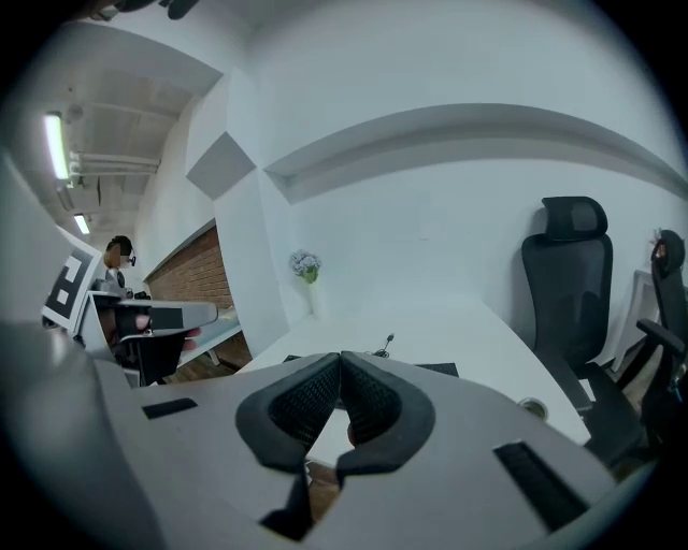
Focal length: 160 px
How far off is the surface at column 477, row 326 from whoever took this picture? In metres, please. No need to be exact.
approx. 0.41 metres
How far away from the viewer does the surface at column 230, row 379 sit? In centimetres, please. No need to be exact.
approx. 6 centimetres
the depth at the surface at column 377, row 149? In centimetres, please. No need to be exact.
approx. 58 centimetres
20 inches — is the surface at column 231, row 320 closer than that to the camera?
no
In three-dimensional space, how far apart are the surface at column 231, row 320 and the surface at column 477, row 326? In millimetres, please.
approx. 1231 millimetres
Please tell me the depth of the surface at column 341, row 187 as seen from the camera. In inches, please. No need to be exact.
approx. 26 inches
